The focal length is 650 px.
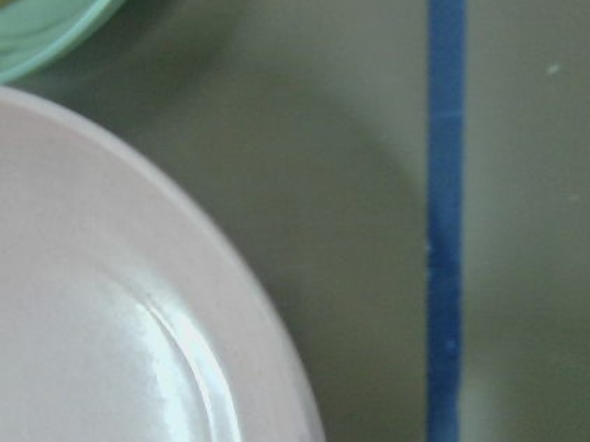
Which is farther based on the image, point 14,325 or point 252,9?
point 252,9

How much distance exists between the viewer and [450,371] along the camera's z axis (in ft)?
0.612

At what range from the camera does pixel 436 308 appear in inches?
7.35

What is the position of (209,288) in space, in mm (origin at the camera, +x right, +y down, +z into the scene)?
(-21, 16, 156)

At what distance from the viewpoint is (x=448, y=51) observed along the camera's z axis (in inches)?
7.08

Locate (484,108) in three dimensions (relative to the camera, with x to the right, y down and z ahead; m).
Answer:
(0.050, -0.030, 0.177)

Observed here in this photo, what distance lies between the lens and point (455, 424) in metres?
0.187

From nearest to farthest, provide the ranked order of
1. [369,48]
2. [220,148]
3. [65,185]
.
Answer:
1. [65,185]
2. [369,48]
3. [220,148]

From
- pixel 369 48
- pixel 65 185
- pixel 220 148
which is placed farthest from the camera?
pixel 220 148

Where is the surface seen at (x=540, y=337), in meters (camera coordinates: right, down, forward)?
(0.066, 0.032, 0.176)

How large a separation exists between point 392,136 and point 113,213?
3.17 inches

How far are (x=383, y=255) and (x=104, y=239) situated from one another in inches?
3.14

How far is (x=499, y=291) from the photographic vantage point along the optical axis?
0.589 feet

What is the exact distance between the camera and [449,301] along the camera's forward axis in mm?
185

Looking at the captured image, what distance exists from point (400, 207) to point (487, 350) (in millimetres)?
47

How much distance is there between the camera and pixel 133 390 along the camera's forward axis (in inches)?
6.61

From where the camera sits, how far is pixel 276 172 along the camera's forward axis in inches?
8.01

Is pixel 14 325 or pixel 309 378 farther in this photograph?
pixel 309 378

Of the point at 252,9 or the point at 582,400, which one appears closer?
the point at 582,400

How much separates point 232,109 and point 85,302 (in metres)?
0.077

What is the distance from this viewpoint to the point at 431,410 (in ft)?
0.623

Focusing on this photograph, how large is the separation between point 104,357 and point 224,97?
9.0cm
